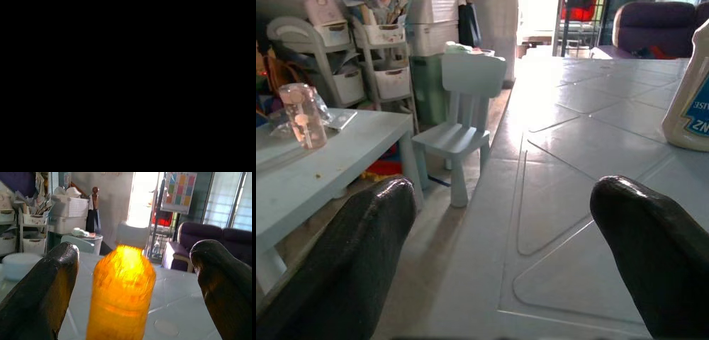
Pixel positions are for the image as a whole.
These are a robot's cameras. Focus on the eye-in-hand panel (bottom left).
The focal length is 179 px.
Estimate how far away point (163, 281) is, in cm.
56.7
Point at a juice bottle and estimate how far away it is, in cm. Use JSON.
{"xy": [122, 299], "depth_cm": 12.6}
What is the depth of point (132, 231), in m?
0.136
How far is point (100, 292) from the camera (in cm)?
13.1
